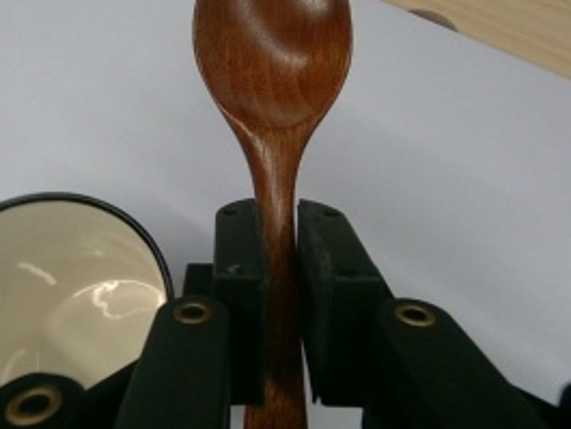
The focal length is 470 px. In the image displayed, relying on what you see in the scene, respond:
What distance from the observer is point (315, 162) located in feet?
0.884

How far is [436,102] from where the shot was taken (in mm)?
288

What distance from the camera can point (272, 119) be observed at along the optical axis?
101mm

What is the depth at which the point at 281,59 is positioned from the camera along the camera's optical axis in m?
0.099

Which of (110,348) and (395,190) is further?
(395,190)

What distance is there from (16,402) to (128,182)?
21.6 cm

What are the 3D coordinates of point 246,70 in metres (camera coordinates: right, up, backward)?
(-0.009, 0.031, -0.100)

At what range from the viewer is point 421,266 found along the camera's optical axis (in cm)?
24.9

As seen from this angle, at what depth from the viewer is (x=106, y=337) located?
0.721ft

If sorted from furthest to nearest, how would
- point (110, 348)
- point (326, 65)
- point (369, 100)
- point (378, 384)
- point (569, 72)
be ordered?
1. point (569, 72)
2. point (369, 100)
3. point (110, 348)
4. point (326, 65)
5. point (378, 384)

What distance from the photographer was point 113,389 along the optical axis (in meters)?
0.064

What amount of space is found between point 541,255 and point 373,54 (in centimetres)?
15.0

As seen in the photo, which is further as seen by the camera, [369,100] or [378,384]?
[369,100]

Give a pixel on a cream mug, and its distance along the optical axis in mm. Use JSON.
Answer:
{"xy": [26, 309], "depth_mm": 188}

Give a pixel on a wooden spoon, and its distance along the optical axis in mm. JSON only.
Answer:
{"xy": [272, 42], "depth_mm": 98}

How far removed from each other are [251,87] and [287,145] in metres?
0.015

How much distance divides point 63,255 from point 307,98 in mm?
130

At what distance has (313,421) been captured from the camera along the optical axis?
0.713 feet

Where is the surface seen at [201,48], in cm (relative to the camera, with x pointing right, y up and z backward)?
(-1.9, 3.8, -10.5)
